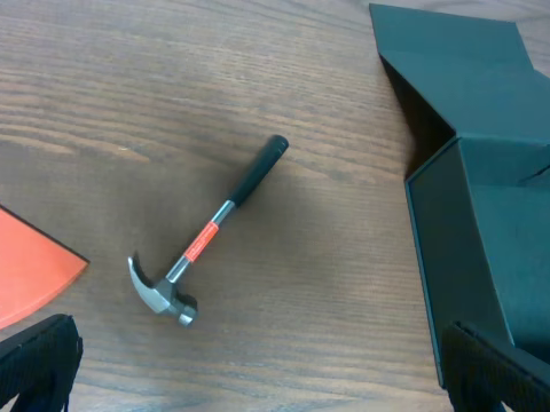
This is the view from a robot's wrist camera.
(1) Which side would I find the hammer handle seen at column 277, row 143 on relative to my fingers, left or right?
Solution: The hammer handle seen at column 277, row 143? right.
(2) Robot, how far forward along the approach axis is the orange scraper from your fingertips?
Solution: That'd be 0.142 meters.
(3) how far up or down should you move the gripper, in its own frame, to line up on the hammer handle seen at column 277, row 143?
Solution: Move the gripper 0.026 meters down.
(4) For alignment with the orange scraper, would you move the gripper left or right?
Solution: From what I can see, left.
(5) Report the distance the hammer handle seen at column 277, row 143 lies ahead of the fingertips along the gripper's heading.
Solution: 0.261 meters forward.
